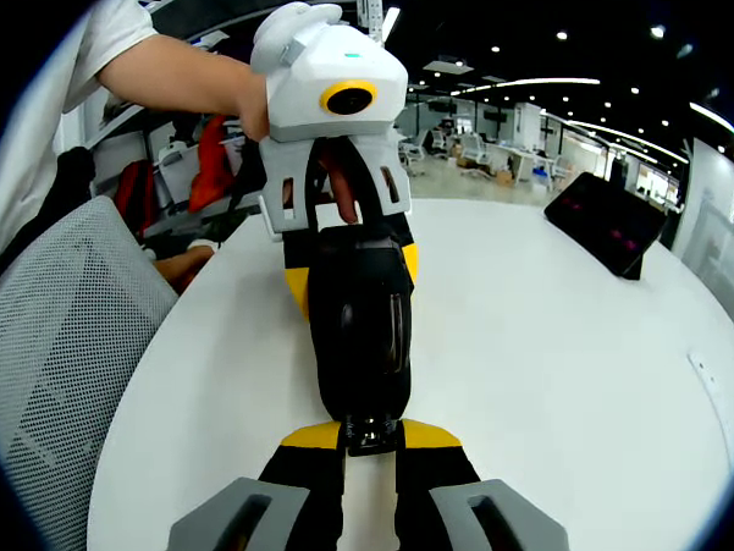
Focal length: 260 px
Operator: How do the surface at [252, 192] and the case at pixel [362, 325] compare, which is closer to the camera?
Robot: Should be the case at pixel [362, 325].
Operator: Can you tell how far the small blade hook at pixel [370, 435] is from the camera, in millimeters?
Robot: About 109 mm from the camera.
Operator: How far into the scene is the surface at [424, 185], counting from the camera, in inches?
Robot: Roughly 131.8 in from the viewpoint.
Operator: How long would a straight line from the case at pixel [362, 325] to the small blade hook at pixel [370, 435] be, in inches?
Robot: About 2.3 in.
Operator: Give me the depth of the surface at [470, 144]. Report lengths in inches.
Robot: The depth is 166.7 in.
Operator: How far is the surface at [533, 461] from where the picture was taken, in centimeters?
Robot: 9.3 cm from the camera.
